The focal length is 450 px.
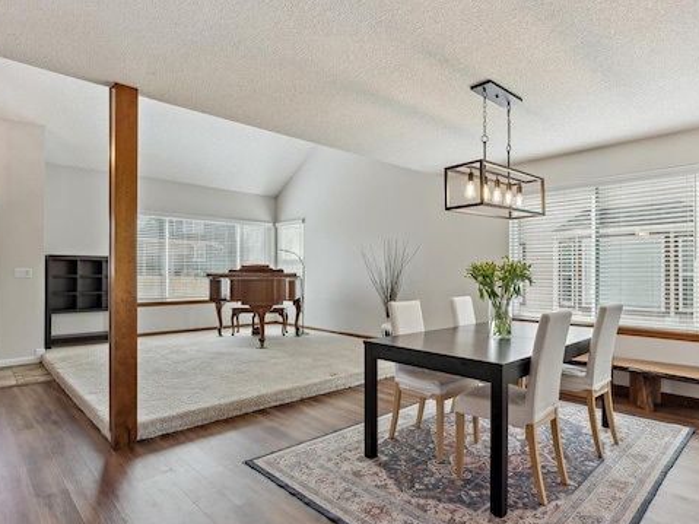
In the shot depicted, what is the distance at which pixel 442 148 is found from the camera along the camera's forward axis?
184 inches

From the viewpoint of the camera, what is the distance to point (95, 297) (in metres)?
6.99

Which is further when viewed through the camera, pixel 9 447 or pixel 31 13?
pixel 9 447

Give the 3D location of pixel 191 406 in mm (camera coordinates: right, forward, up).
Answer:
(-1248, 3562, -1146)

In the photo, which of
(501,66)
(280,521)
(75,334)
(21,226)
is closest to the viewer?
(280,521)

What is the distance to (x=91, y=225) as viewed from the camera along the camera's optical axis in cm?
697

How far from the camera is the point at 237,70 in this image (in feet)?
9.51

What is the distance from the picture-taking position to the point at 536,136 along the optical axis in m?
4.21

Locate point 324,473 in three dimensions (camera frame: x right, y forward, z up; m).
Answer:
(-0.15, 2.65, -1.25)

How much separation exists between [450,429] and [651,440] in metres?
1.40

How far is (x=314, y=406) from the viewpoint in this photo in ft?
13.0

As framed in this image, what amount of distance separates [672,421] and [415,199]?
3998 millimetres

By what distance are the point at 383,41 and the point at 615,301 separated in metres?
3.50

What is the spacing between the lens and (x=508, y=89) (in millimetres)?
3149

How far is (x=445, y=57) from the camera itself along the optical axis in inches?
106

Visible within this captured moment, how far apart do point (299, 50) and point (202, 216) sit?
242 inches

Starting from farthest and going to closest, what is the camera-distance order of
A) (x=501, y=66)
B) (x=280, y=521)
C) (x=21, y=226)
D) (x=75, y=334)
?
(x=75, y=334) → (x=21, y=226) → (x=501, y=66) → (x=280, y=521)

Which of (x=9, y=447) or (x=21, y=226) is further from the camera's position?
(x=21, y=226)

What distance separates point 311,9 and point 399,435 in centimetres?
276

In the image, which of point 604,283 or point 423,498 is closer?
point 423,498

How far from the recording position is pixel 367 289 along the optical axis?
7.23 meters

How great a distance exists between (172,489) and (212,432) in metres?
0.87

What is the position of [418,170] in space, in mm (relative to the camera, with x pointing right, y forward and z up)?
(881, 5737, 1177)
